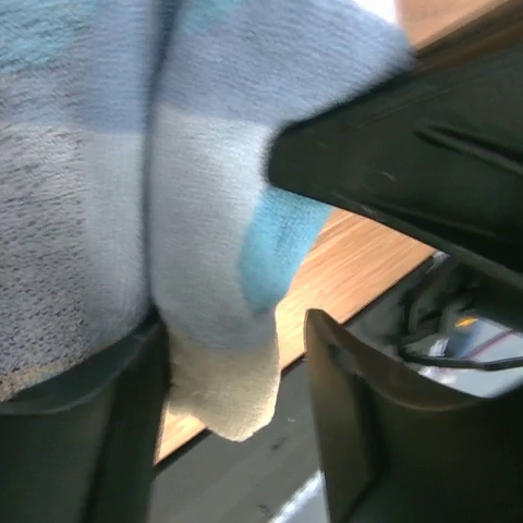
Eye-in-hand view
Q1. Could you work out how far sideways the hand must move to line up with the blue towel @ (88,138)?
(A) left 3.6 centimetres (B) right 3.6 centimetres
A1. A

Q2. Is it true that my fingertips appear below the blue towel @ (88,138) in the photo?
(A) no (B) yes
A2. B

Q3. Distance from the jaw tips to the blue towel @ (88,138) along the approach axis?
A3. 0.8 centimetres.

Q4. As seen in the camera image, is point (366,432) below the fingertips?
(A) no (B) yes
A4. B

